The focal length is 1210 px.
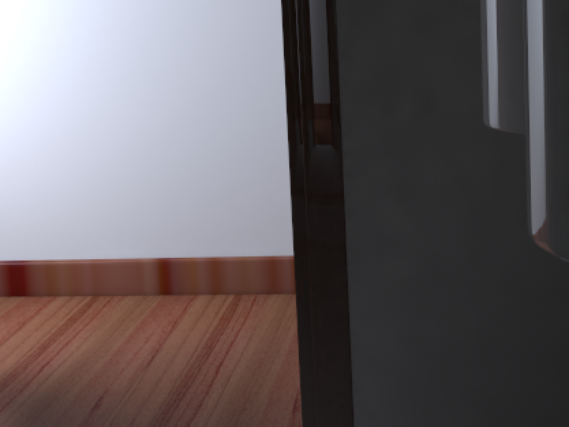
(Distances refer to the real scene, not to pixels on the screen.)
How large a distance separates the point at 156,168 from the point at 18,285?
1.86 ft

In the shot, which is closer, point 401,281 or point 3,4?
point 401,281

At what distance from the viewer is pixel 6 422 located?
2.53m

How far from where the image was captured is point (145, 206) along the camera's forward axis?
356 centimetres

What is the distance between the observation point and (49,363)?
2.94 m

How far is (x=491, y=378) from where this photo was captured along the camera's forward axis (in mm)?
1907

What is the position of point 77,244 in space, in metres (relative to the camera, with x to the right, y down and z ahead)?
(-0.62, 0.10, 3.61)

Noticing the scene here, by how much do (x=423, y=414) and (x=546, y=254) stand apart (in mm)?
312

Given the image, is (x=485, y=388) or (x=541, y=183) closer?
(x=541, y=183)

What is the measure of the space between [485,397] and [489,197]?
1.03 feet

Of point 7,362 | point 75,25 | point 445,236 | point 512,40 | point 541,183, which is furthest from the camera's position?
point 75,25

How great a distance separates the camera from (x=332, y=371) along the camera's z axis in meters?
1.93

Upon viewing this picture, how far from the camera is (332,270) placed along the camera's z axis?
6.25 ft

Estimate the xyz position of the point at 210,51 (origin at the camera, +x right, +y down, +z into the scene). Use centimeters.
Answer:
(-21, -47, 346)

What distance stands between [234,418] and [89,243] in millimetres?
1238

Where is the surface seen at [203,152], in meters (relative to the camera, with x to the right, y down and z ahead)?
(-0.23, -0.18, 3.51)

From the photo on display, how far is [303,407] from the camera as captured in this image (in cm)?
203

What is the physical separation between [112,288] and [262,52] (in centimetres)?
83

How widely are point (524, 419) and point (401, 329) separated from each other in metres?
0.23

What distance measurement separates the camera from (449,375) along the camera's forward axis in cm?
191

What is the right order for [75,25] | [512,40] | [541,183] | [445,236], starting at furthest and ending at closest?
[75,25]
[445,236]
[512,40]
[541,183]

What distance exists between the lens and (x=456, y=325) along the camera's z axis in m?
1.90

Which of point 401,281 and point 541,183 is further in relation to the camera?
point 401,281
